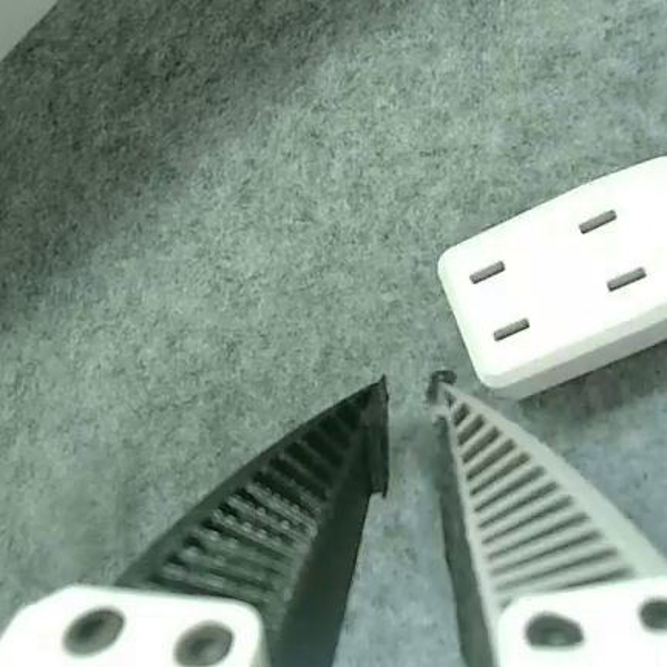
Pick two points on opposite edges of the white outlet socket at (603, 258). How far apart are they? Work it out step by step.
True size ≈ 3.2 cm
Opposite edges: (574, 188), (641, 349)
Size in the image = √((641 − 574)² + (349 − 188)²) = 174 px
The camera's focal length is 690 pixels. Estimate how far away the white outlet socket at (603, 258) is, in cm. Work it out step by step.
Depth = focal length × true size / size in the image = 690 × 3.2 / 174 = 12.7 cm
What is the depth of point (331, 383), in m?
0.164
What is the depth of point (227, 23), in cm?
20.8
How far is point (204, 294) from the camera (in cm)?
18.8
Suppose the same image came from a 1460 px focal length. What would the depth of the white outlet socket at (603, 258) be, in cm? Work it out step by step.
Depth = focal length × true size / size in the image = 1460 × 3.2 / 174 = 26.9 cm
